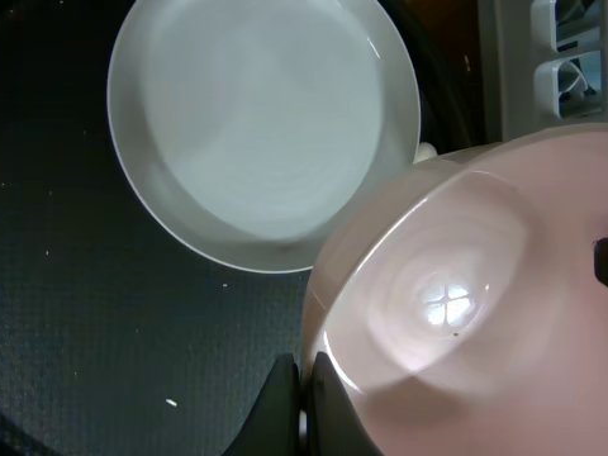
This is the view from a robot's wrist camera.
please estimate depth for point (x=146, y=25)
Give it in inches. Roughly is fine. 9
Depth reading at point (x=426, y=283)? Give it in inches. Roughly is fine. 5
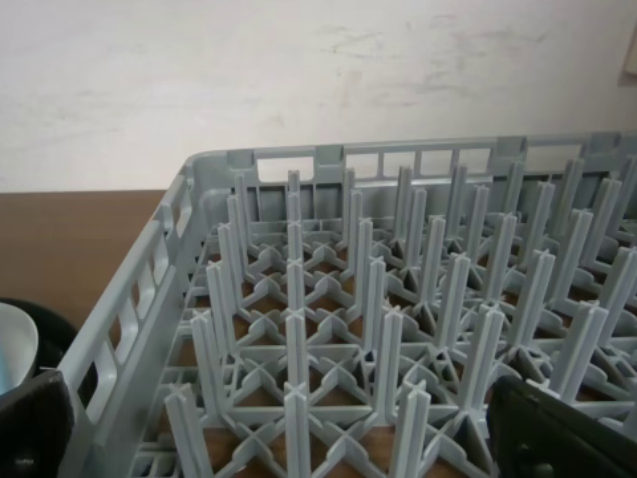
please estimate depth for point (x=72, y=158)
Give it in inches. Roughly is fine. 24
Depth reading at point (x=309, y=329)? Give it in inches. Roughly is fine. 14
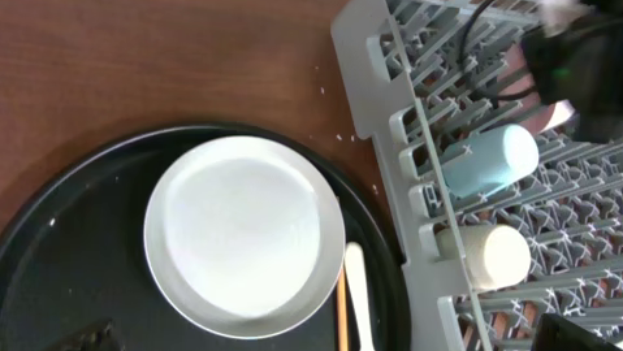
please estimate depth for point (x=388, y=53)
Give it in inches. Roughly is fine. 18
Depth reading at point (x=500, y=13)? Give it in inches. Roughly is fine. 23
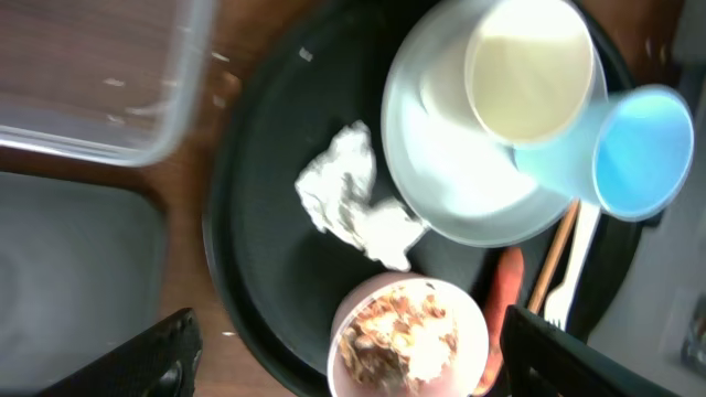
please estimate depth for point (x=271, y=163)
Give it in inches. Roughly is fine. 10
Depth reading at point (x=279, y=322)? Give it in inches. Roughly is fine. 11
